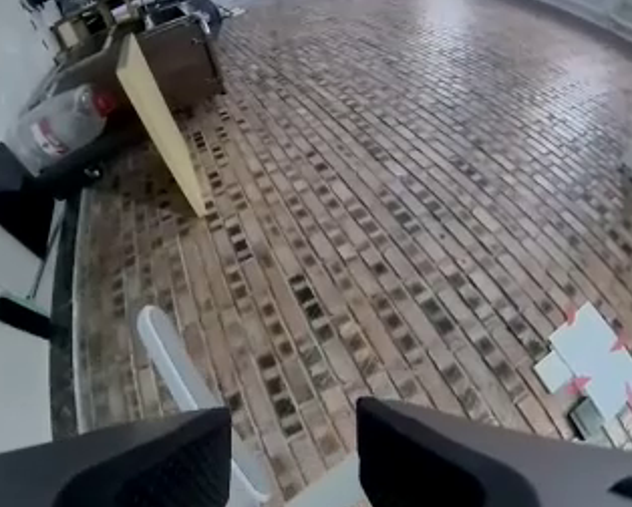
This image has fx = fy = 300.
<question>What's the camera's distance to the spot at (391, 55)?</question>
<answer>It's about 180.9 centimeters away.</answer>
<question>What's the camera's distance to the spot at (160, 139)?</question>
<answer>It's about 87.9 centimeters away.</answer>
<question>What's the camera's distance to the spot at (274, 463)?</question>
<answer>It's about 63.4 centimeters away.</answer>
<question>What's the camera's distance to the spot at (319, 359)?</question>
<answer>It's about 77.7 centimeters away.</answer>
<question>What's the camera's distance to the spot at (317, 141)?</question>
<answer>It's about 131.3 centimeters away.</answer>
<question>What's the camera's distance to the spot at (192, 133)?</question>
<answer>It's about 150.3 centimeters away.</answer>
